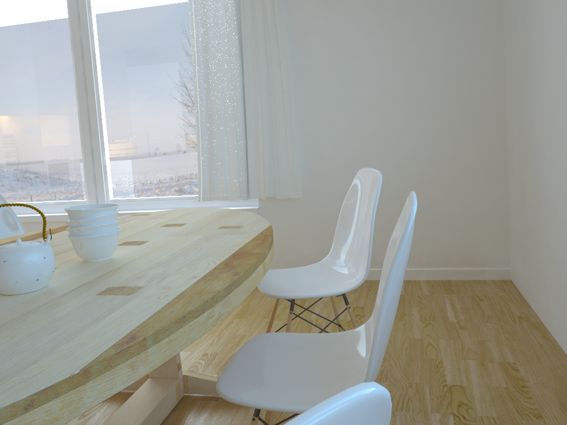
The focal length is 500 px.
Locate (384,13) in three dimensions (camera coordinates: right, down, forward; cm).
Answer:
(67, -133, 329)

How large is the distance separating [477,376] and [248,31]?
2560 millimetres

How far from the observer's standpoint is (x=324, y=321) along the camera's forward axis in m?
2.89

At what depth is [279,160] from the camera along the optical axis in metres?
3.53

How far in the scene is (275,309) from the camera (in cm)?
216

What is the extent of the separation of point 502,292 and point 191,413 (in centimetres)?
207

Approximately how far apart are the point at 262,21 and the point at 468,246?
2.08m

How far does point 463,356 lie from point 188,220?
1.38m

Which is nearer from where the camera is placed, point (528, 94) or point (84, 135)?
point (528, 94)

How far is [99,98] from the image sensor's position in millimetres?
3926

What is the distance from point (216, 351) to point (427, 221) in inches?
66.8

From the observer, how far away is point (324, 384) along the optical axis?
1.25 meters

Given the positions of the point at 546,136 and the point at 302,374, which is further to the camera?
the point at 546,136

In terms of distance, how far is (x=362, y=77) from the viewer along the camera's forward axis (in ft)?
11.1

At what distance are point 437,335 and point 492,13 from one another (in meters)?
2.05

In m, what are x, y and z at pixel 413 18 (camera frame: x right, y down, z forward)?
(0.86, -1.28, 3.25)

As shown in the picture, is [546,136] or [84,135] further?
[84,135]

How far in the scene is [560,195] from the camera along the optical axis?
223 centimetres

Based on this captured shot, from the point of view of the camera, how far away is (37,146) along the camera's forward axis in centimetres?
414

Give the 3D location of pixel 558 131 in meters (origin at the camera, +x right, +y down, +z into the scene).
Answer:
(1.20, -0.35, 2.19)

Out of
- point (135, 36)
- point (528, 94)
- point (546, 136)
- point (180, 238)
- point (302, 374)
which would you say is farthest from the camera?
point (135, 36)

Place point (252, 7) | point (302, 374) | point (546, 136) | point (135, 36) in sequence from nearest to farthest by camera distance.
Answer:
point (302, 374)
point (546, 136)
point (252, 7)
point (135, 36)

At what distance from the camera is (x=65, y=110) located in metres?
4.03
